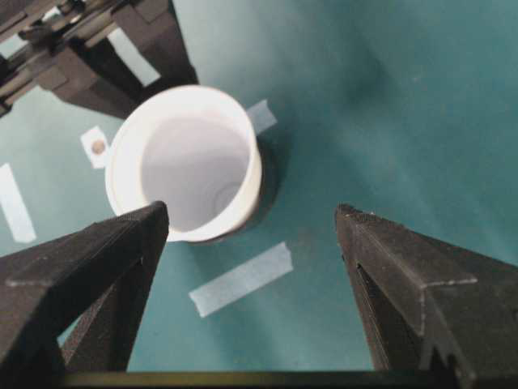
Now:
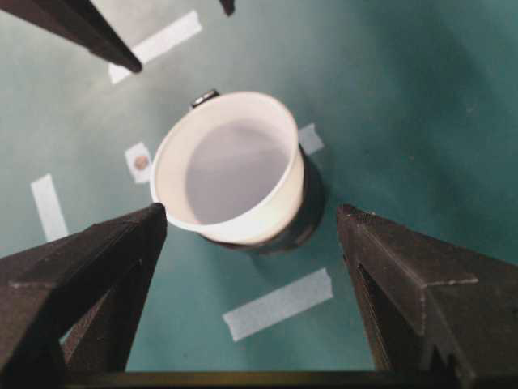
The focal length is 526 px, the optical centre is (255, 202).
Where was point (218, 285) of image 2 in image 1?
[182, 265]
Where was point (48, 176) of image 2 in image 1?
[7, 165]
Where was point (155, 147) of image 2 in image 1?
[112, 133]
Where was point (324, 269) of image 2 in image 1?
[283, 243]
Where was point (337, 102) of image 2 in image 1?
[288, 76]
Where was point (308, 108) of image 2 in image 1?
[260, 83]
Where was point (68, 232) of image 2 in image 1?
[31, 221]
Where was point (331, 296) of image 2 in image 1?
[291, 269]
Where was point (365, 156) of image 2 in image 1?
[318, 130]
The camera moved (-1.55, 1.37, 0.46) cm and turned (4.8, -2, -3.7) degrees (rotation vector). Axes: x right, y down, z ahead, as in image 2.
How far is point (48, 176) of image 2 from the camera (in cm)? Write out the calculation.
Match in image 1: (7, 165)
Lens distortion: small
Corrected for the turn = (7, 165) rotated by (-4.8, 2, 3.7) degrees = (31, 194)
Shift in y = 194 - 176 = 18 px
Pixels from centre = 194 - 202 = -8 px
Depth = (focal length * move down - pixels from centre * move ahead) / shift = (526 * 1.37 - (-8) * 0.46) / 18 = (720.62 - (-3.68)) / 18 = 724.3 / 18 = 40.2 cm
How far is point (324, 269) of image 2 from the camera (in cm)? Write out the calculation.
Match in image 1: (283, 243)
Lens distortion: small
Corrected for the turn = (283, 243) rotated by (-4.8, 2, 3.7) degrees = (298, 290)
Shift in x = 298 - 324 = -26 px
Pixels from centre = 298 - 255 = 43 px
Depth = (focal length * move right - pixels from centre * move ahead) / shift = (526 * (-1.55) - 43 * 0.46) / (-26) = (-815.3 - 19.78) / (-26) = -835.08 / (-26) = 32.1 cm
